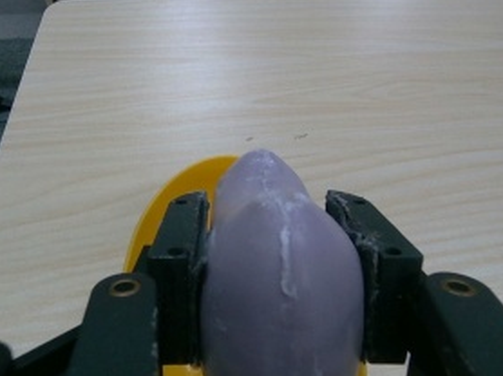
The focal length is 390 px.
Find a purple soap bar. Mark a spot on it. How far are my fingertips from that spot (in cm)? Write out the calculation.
Where the fingertips would meet: at (268, 221), depth: about 11.4 cm
Purple soap bar: at (281, 299), depth: about 6.6 cm
Forward = object depth - fingertip depth = 6.6 - 11.4 = -4.8 cm
Right of the fingertips: about -0.2 cm
Down from the fingertips: about 1.0 cm
Total distance = sqrt(forward^2 + right^2 + down^2) = sqrt((-4.8)^2 + (-0.2)^2 + 1.0^2) = 4.9 cm
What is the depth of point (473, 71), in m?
0.311
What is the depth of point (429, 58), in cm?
31.9
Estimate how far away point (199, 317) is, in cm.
7.7
